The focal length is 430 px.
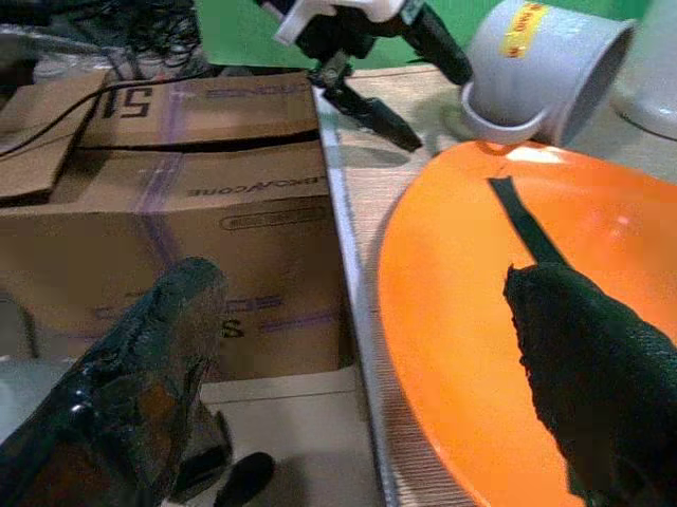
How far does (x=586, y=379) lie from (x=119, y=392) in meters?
0.072

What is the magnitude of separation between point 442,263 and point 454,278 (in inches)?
0.40

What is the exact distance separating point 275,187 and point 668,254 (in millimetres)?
396

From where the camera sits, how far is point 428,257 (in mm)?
228

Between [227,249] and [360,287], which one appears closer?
[360,287]

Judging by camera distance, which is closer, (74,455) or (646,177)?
(74,455)

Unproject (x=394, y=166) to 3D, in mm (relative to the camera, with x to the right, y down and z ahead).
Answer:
(39, -56, 290)

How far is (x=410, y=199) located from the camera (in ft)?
0.788

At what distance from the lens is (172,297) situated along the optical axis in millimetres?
77

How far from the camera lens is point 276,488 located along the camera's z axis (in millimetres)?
766

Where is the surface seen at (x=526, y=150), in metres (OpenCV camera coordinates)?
(0.118, -0.062, 0.266)

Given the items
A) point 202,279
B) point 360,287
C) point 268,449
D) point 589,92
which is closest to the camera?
point 202,279

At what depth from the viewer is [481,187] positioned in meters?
0.261

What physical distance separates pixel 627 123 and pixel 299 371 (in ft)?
2.311

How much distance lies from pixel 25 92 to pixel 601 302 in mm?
838

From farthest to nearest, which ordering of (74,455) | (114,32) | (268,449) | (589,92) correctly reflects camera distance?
(114,32) > (268,449) > (589,92) > (74,455)

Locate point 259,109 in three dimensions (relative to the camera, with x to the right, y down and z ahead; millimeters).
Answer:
(-121, -221, 678)

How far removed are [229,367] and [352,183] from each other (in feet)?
2.096

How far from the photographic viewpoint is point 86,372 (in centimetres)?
6.0

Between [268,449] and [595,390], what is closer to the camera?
[595,390]

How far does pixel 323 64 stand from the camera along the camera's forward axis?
0.869 feet

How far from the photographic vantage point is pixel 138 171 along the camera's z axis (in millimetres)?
592

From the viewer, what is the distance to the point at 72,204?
0.523 metres
